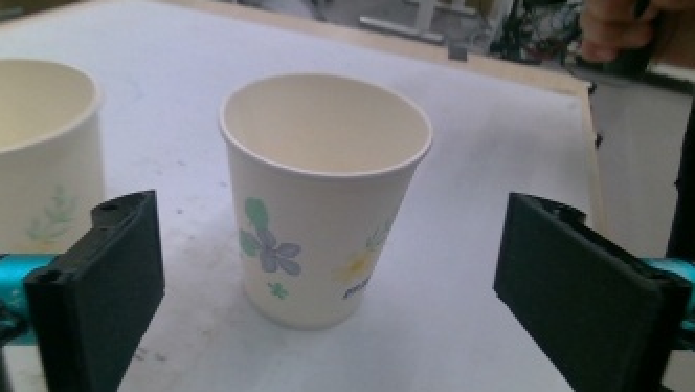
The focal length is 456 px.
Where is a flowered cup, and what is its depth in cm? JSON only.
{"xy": [320, 197], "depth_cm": 13.1}
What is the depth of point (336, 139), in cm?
18.2
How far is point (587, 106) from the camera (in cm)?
38.5
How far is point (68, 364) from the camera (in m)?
0.064
